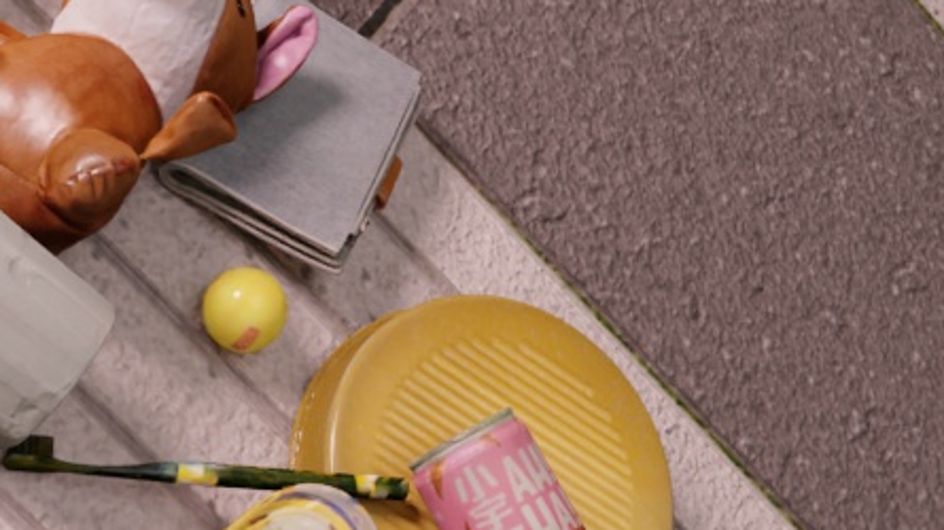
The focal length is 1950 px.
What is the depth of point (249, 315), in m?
0.893
